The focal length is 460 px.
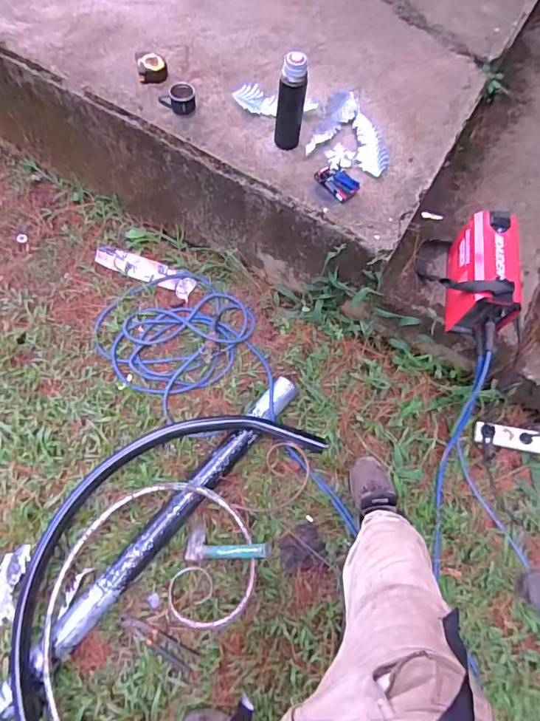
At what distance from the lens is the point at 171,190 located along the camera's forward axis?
4.371ft

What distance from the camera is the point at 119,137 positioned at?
125.5 centimetres

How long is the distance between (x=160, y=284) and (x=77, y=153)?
1.527 feet

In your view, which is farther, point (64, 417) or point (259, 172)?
point (64, 417)

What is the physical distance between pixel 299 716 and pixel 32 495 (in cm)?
99.7

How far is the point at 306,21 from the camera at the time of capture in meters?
1.35

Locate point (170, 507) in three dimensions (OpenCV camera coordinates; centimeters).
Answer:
(-26.5, 39.1, 123.7)

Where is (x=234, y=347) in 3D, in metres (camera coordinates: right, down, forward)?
(-0.111, -0.040, 1.432)

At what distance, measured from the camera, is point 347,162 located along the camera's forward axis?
1183 millimetres

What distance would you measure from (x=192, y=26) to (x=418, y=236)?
0.88 metres

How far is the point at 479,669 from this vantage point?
1.16m

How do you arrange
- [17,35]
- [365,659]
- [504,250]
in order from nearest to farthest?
[365,659]
[504,250]
[17,35]

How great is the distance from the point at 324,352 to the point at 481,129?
0.85 metres

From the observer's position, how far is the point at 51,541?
1168mm

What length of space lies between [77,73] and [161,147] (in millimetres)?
304

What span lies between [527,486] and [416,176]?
91.0 centimetres

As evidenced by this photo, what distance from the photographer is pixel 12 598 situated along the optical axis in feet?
3.81

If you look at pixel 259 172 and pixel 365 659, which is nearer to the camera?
pixel 365 659

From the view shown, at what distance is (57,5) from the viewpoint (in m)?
1.30

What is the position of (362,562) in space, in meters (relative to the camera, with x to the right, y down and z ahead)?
(0.146, 0.319, 0.731)

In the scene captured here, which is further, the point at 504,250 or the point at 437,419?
the point at 437,419

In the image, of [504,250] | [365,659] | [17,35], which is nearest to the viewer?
[365,659]

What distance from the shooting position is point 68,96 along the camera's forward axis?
3.988ft
